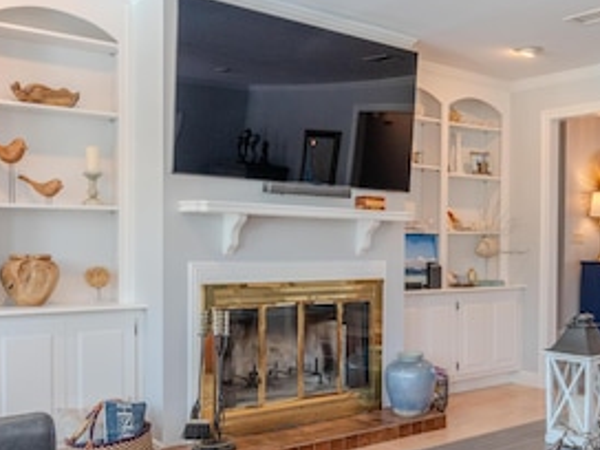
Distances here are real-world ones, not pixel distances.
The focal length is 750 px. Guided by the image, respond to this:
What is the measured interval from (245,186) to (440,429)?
193 cm

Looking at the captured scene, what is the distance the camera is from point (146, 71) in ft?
14.1

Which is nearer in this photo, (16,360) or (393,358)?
(16,360)

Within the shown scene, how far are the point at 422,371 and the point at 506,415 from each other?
770mm

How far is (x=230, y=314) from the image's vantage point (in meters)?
4.34

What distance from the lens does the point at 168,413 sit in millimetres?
4176

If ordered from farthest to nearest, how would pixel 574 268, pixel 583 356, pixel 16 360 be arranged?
pixel 574 268 → pixel 16 360 → pixel 583 356

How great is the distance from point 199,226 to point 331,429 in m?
1.40

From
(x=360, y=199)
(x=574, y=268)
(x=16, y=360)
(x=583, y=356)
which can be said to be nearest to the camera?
(x=583, y=356)

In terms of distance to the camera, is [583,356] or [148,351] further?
[148,351]

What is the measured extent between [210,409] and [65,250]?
1.21 metres

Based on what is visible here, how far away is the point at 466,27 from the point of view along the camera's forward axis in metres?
4.67

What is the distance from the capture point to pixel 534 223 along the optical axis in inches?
231

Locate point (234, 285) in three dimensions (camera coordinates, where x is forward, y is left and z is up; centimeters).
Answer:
(435, 35, -35)

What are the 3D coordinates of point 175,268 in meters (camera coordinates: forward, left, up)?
(4.19, 0.64, -0.24)

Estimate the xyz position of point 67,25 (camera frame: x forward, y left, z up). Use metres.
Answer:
(4.56, 1.26, 1.10)

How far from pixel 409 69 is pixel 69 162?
6.99 feet

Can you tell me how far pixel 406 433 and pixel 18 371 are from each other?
214cm

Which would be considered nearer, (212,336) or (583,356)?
(583,356)

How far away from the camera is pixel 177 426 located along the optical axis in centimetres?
421

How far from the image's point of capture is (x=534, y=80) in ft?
19.3

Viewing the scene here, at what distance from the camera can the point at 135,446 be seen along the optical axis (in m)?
3.79

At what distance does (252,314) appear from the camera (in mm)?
4424
